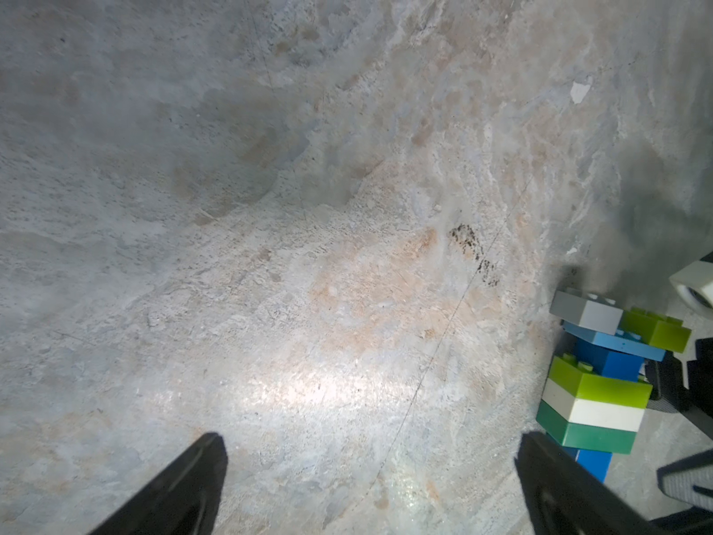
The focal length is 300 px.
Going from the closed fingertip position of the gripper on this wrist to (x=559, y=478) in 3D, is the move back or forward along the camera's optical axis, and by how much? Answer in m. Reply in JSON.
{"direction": "back", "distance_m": 0.022}

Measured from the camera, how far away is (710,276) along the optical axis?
18.0cm

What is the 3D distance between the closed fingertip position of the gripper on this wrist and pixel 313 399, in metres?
0.107

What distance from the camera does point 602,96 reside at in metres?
0.226

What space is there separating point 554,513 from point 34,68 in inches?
9.55

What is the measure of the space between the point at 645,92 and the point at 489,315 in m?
0.220

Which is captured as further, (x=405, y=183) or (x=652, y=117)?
(x=652, y=117)

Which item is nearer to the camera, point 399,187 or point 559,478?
point 559,478

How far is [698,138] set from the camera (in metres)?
0.267

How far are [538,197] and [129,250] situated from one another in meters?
0.263

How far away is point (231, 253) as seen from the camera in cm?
16.7

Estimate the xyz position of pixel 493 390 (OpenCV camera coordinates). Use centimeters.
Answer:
(11.1, 9.3, 23.5)

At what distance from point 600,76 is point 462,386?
0.247m

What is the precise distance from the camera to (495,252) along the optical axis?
0.714ft

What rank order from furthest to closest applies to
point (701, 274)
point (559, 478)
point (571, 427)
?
point (571, 427), point (701, 274), point (559, 478)

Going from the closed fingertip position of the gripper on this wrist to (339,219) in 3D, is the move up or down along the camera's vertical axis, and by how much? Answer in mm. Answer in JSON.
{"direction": "up", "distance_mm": 79}

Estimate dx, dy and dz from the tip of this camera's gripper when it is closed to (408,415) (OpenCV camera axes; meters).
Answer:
(0.033, 0.049, 0.121)

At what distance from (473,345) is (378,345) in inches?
3.10

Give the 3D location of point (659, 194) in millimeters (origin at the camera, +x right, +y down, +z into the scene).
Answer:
(279, -63, 262)

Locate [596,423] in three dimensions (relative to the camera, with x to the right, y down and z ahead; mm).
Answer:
(192, 116, 227)

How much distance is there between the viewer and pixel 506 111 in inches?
8.03

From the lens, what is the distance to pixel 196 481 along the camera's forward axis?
0.260 feet

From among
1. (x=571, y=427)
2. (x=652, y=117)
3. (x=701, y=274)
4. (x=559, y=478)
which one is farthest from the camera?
(x=652, y=117)

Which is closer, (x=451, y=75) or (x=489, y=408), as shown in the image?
(x=451, y=75)

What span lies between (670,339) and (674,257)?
0.362 feet

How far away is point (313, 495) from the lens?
203mm

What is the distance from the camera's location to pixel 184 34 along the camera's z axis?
0.486 feet
